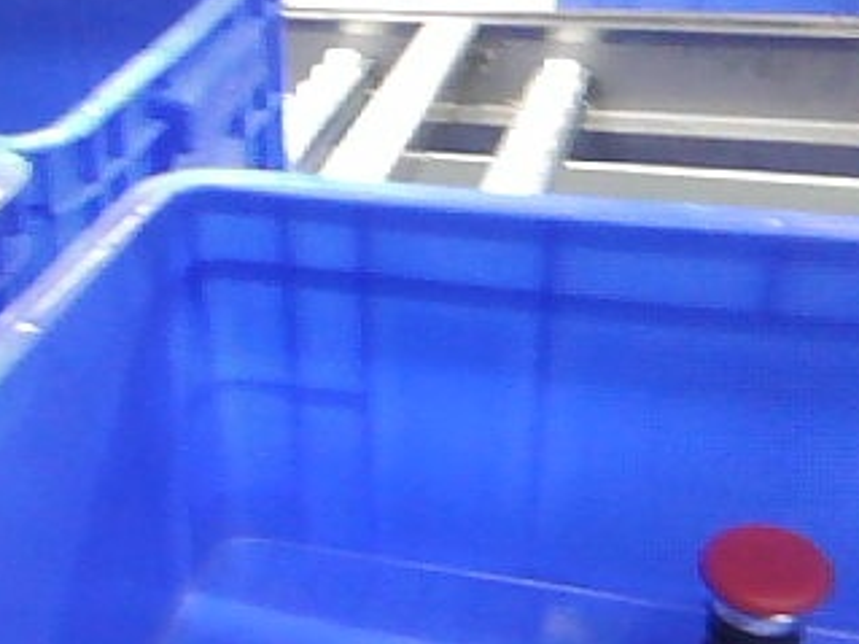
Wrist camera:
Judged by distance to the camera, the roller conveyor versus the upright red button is farther.
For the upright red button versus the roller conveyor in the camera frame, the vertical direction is down.
